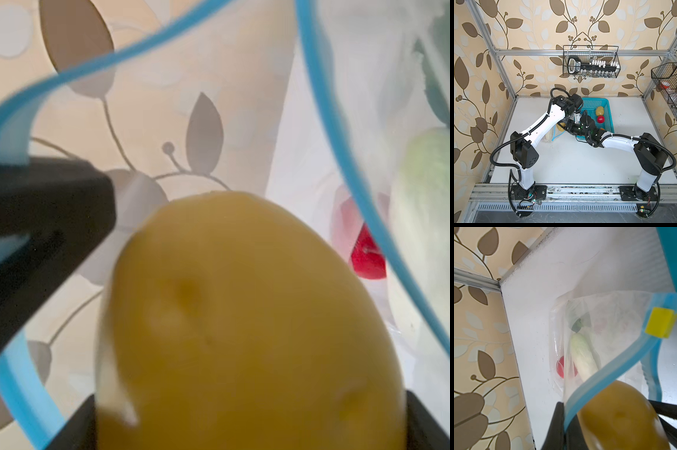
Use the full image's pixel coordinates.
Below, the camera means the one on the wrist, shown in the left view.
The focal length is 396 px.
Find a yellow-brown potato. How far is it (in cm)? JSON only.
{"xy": [252, 365], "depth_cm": 6.9}
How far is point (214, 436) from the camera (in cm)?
6.6
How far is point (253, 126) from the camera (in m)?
0.623
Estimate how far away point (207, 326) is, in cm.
7.2
